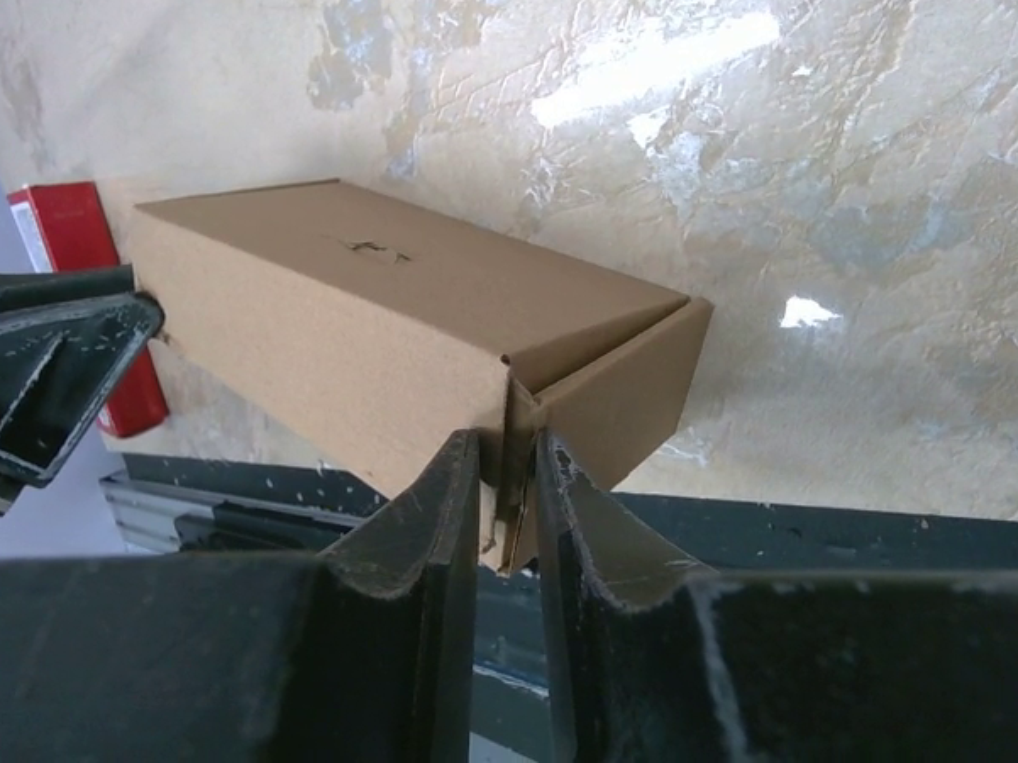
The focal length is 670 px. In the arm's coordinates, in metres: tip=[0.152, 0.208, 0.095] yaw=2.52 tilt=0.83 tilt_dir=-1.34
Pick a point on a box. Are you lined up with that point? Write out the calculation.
Box: at (385, 323)
Where the gripper would land if it went straight down: (643, 371)
Offset right in the picture: about -0.034 m
Offset up in the picture: about 0.024 m
Picture right, in the arm's axes = (cos(yaw), sin(yaw)) = (cos(2.52), sin(2.52)) = (-0.813, 0.582)
Picture up, in the arm's axes = (-sin(yaw), cos(yaw)) = (-0.582, -0.813)
Move = offset right * picture right + offset up * picture up = -0.034 * (-0.813, 0.582) + 0.024 * (-0.582, -0.813) = (0.014, -0.039) m
Target = tip + move = (0.152, 0.208) + (0.014, -0.039) = (0.166, 0.169) m
Distance to move = sqrt(0.014^2 + (-0.039)^2) = 0.041 m
Lined up (within 0.02 m)? 0.041 >= 0.02, so no
